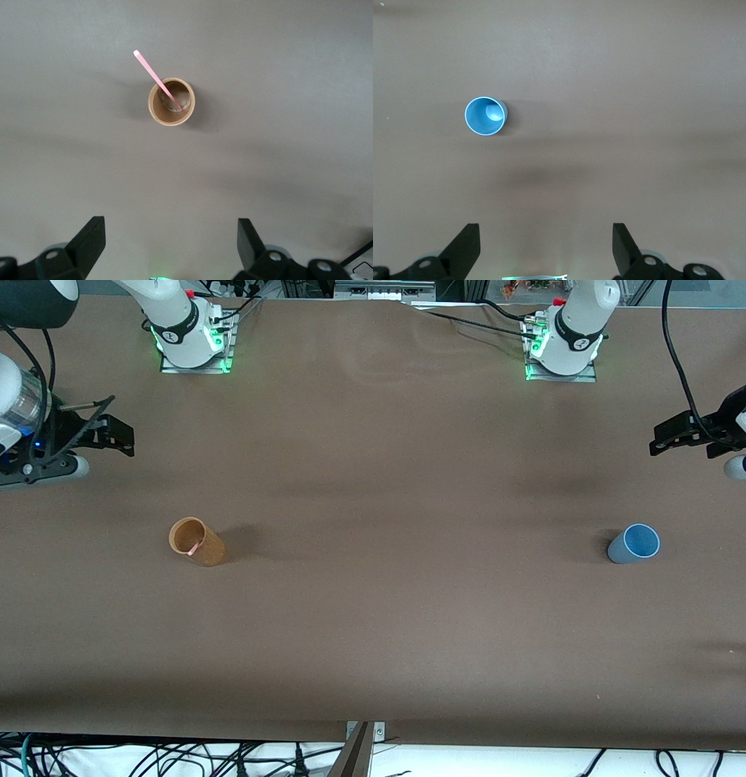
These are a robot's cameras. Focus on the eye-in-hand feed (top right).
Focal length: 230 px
What's the camera depth reading for the blue cup near (485, 115)? Tell me briefly.
Answer: The blue cup near (485, 115) is at a depth of 0.540 meters.
Grasp planning: width of the blue cup near (485, 115)? Tell me briefly.
Answer: The blue cup near (485, 115) measures 0.093 meters across.
